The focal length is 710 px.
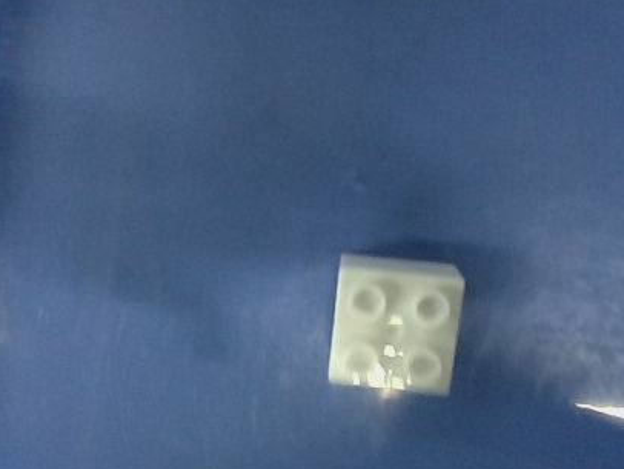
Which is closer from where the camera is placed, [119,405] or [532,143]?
[532,143]

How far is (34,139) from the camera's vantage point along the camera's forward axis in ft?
0.671

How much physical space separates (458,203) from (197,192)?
0.073 m

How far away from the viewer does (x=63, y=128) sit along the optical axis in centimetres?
20.3

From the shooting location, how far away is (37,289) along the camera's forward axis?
21.2 centimetres

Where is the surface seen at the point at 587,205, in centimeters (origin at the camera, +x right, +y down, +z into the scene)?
(7.5, -0.8, 19.4)

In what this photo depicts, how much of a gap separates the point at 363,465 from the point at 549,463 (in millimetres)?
55

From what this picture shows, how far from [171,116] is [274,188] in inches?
1.37

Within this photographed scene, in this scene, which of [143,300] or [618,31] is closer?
[618,31]

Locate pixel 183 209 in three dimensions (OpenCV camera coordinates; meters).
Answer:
(-0.037, -0.007, 0.204)

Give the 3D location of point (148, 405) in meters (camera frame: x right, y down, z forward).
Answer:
(-0.050, 0.052, 0.216)

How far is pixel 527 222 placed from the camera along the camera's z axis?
7.72 inches

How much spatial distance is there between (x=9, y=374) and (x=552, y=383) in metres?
0.162

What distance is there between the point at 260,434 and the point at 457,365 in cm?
6.3

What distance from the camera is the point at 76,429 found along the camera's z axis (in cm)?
21.9

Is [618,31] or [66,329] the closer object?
[618,31]

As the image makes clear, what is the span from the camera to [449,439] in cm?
20.9

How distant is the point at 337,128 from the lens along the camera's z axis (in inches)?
7.73

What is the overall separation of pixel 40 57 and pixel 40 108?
1.4 centimetres

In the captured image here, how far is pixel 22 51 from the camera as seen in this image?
20.0 centimetres

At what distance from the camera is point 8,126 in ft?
0.671
